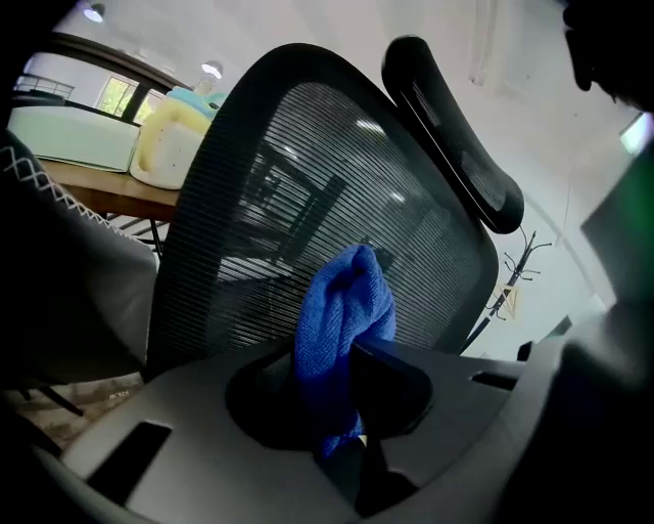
Camera distance of the point at x=382, y=189? [cm] Just the number. 14.6
So how far away from us is the point at x=434, y=204 in this picture? [cm] Just the number. 17.3
the depth at the point at x=446, y=176? [cm] Just the number. 17.0
how far is the point at x=446, y=176 from the point at x=336, y=208 in real life
[cm] Just the number. 18.0
